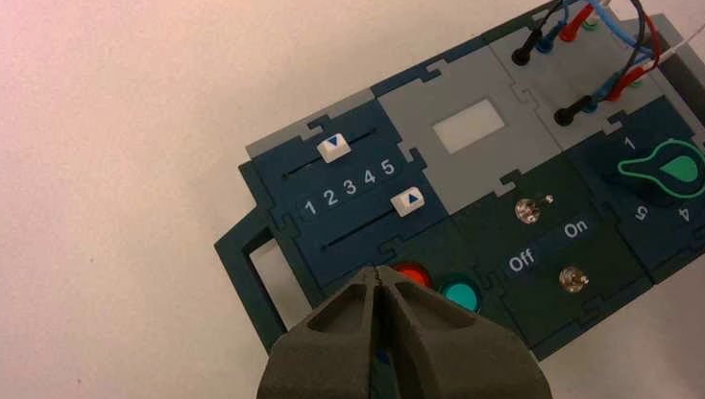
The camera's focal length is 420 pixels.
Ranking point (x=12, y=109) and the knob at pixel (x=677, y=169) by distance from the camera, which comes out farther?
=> Point (x=12, y=109).
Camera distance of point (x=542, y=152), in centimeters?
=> About 29.7 centimeters.
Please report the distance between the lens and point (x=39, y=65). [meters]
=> About 0.380 meters.
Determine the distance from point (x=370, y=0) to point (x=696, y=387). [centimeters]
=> About 45.8 centimeters.
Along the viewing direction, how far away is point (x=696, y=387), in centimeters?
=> About 34.5 centimeters.
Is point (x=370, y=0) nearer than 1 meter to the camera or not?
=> Yep.
